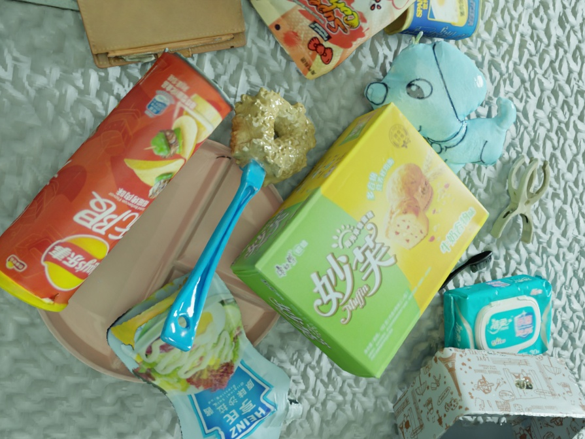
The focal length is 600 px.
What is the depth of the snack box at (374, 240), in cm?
56.9
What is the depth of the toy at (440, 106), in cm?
61.3
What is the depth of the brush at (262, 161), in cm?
50.4
